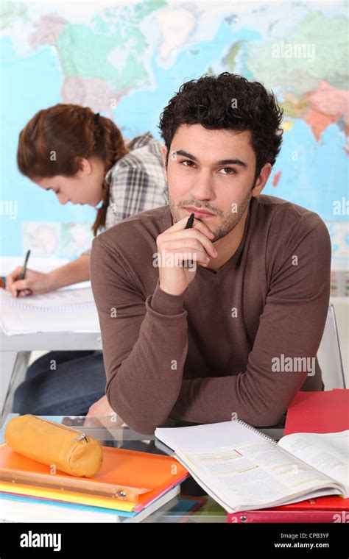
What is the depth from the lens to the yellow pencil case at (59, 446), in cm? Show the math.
Opposite edges: (6, 427), (102, 464)
Real size across the view ≈ 14.3 cm
Apparent size = √((102 − 6)² + (464 − 427)²) = 103 px
Focal length ≈ 690 px
Depth = focal length × real size / apparent size = 690 × 14.3 / 103 = 95.8 cm
